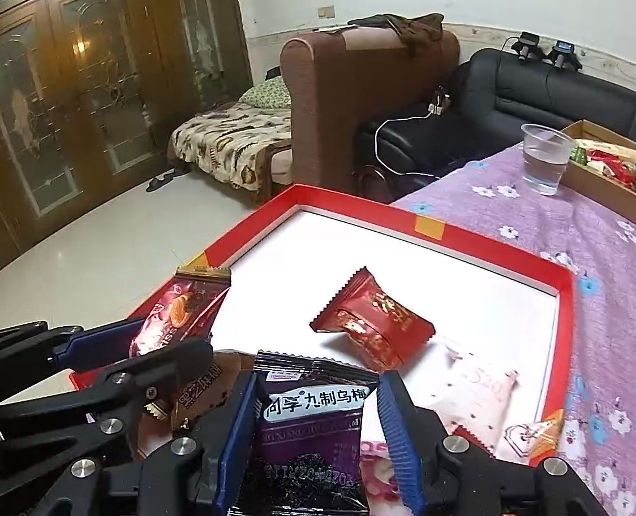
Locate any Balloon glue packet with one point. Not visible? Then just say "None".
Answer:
None
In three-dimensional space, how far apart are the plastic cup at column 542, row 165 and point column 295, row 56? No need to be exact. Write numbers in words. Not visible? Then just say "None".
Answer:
one hundred five centimetres
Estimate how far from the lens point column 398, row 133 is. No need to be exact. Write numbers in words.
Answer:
one hundred twenty-three centimetres
